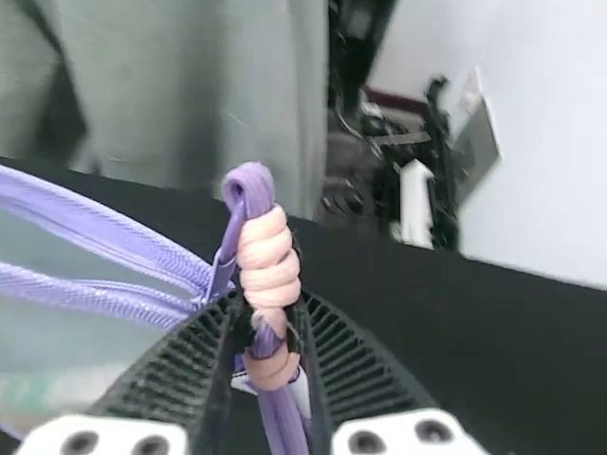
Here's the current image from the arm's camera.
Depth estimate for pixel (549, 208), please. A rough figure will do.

80cm

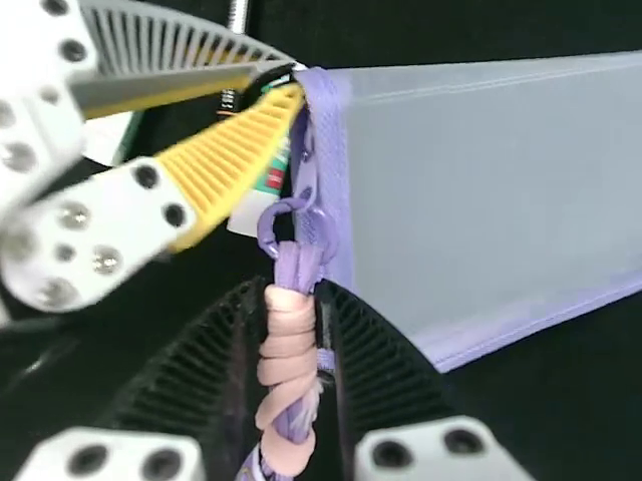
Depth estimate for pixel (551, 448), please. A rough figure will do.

25cm

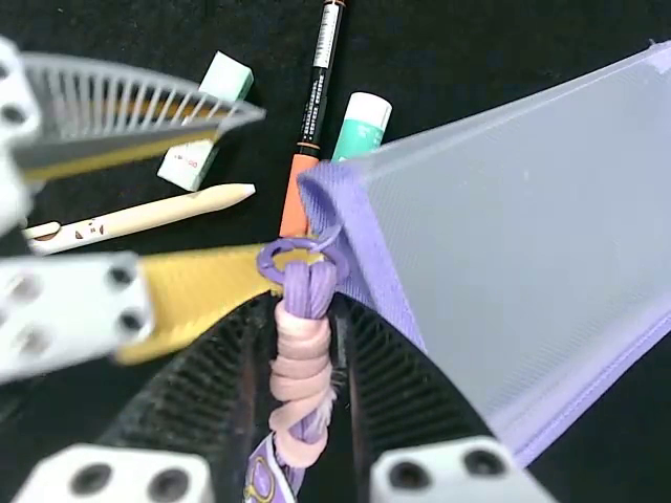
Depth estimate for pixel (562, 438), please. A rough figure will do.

24cm

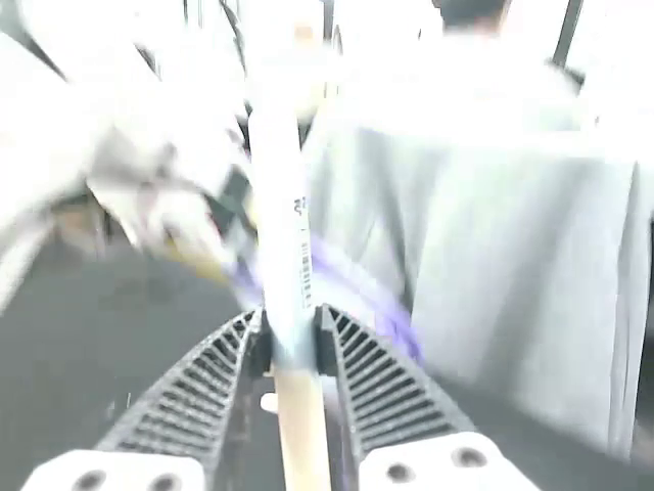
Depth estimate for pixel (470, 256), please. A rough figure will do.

62cm

